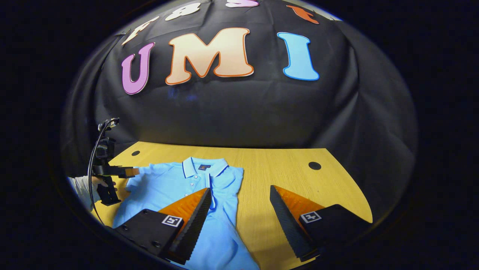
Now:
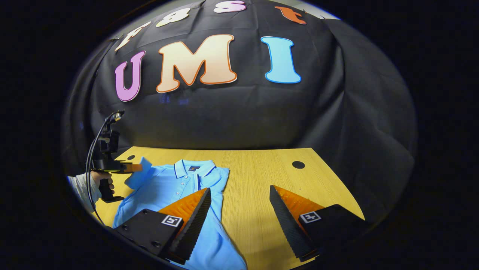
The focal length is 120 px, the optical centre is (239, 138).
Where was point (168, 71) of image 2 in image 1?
[179, 63]
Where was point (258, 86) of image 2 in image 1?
[276, 81]
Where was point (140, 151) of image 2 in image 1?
[146, 146]
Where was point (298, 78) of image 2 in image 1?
[316, 76]
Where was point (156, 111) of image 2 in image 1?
[165, 105]
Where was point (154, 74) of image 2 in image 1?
[164, 65]
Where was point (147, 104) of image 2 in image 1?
[154, 97]
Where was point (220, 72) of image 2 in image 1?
[236, 65]
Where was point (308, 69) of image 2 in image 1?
[325, 67]
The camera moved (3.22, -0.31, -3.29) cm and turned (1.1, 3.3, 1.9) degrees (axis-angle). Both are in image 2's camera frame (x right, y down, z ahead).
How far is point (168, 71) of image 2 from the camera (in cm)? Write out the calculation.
Match in image 1: (179, 63)
Lens distortion: too large to triangulate
Estimated depth ~ 36.9 cm
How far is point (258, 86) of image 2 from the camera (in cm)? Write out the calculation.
Match in image 1: (276, 81)
Lens distortion: too large to triangulate
Estimated depth ~ 43.1 cm
